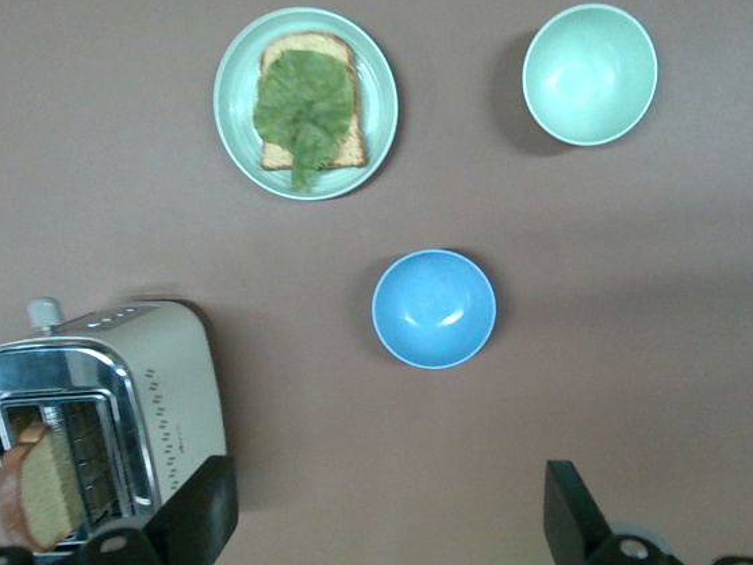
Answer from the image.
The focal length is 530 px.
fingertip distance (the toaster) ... 406 millimeters.
